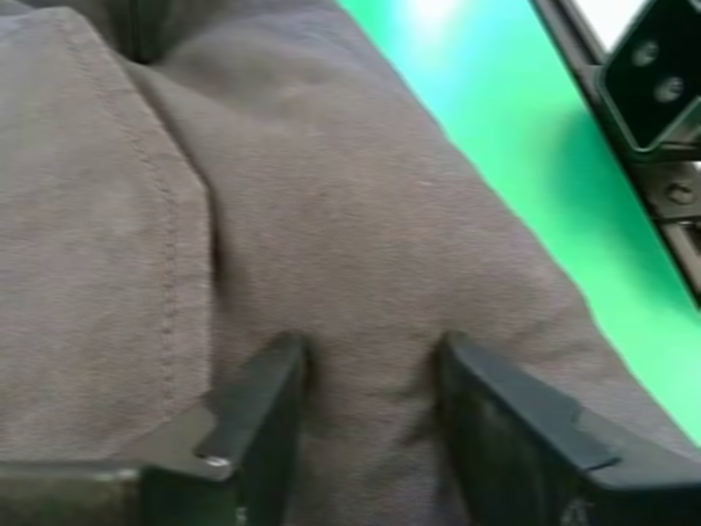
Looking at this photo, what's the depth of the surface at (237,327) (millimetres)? 112 mm
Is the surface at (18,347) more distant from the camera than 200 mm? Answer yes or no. no
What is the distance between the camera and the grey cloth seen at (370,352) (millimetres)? 108 mm
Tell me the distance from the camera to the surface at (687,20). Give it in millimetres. 180 mm
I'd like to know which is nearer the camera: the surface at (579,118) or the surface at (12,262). the surface at (12,262)
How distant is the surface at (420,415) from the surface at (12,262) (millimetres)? 93 mm
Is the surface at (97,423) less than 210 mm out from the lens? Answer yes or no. yes
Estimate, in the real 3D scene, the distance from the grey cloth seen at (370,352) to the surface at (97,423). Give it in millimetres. 56 mm
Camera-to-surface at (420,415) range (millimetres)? 105 mm
